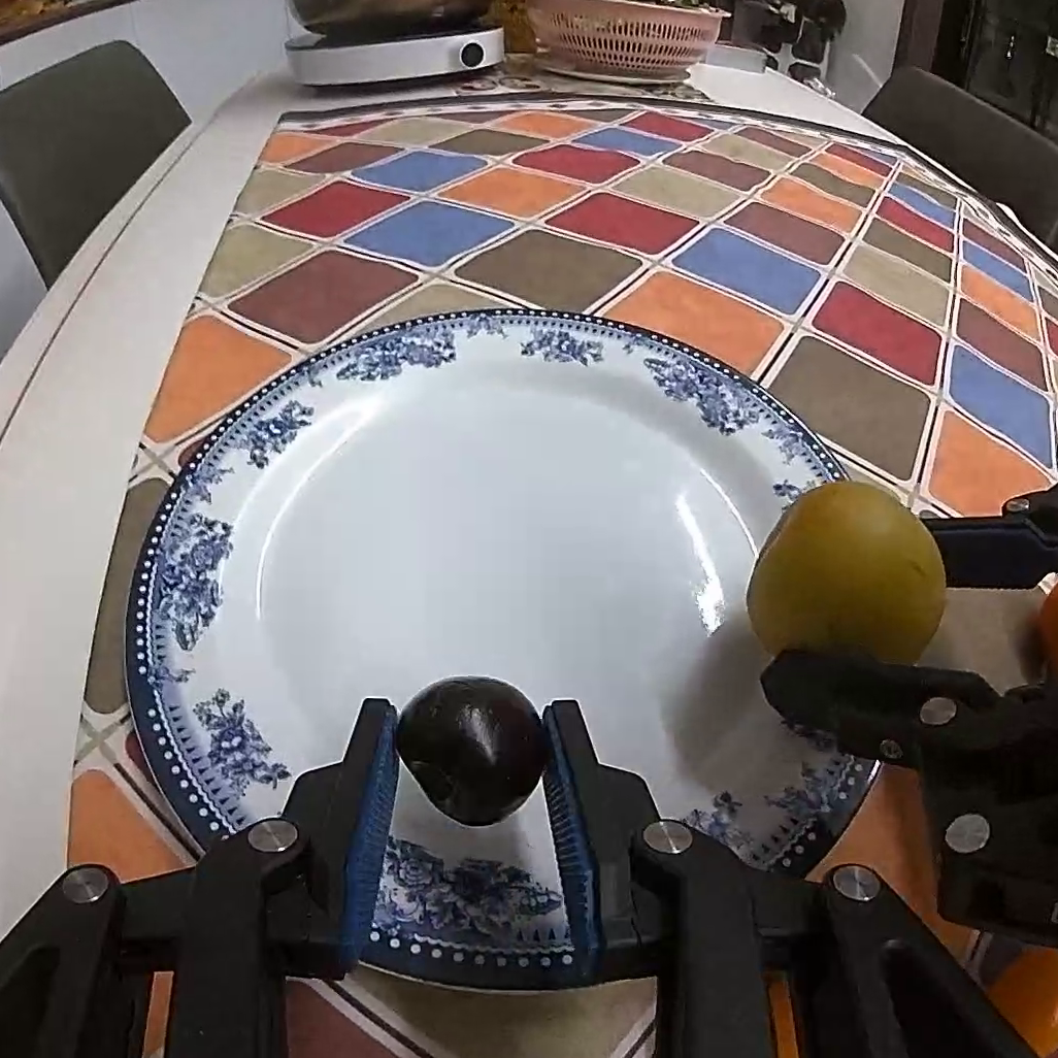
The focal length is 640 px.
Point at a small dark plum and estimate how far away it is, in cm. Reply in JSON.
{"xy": [473, 744], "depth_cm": 10.6}
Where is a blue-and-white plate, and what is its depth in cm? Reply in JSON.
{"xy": [536, 502], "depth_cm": 18.8}
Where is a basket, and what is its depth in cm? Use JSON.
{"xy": [588, 32], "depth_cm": 48.1}
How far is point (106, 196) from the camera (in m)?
0.550
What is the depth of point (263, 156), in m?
0.408
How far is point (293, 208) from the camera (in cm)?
33.5
